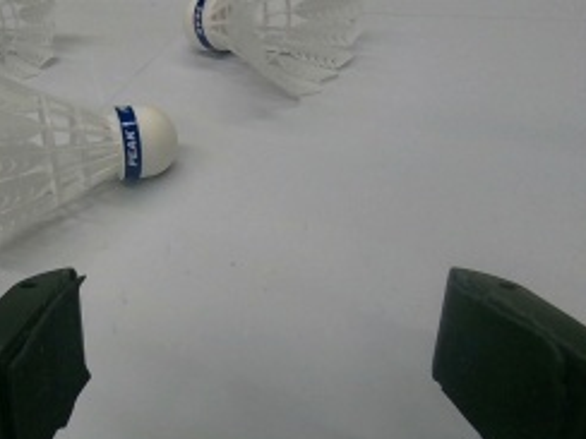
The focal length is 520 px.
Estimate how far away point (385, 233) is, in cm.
16.2
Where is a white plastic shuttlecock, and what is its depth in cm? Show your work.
Pixel: (291, 37)
Edges: (202, 47), (347, 47)
Apparent size = 347 - 202 = 145 px
Physical size ≈ 6.6 cm
Depth = focal length × physical size / apparent size = 520 × 6.6 / 145 = 23.7 cm
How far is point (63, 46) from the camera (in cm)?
28.9
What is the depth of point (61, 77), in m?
0.265
